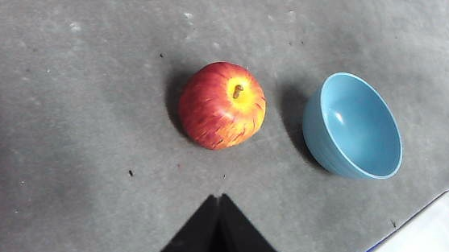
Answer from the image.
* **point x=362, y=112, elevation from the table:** 31 mm
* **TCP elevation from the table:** 174 mm
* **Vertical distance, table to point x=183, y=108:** 28 mm
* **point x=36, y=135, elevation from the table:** 0 mm
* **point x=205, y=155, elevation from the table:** 0 mm
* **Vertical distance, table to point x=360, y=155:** 17 mm
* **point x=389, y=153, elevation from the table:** 48 mm
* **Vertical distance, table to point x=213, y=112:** 54 mm
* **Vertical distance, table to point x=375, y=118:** 40 mm
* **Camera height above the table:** 279 mm
